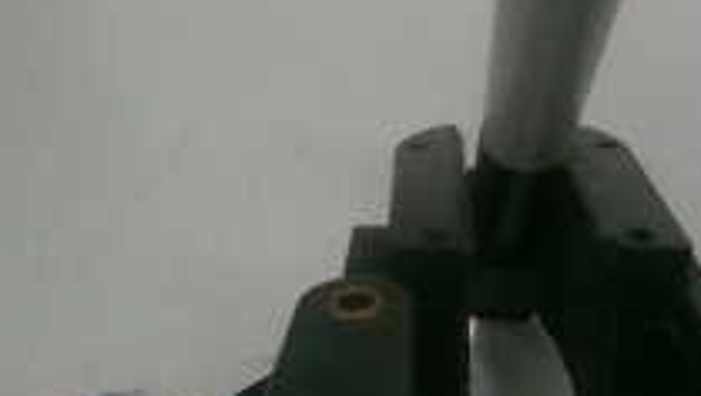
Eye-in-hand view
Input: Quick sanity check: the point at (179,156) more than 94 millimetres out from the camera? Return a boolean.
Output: True
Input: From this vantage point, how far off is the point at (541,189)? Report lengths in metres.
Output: 0.096 metres
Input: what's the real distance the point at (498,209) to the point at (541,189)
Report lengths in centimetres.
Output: 0.7 centimetres
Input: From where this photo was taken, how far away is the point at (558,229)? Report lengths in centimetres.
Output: 9.4 centimetres
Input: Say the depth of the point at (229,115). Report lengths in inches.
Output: 7.4 inches
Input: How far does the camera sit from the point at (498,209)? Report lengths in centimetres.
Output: 10.1 centimetres
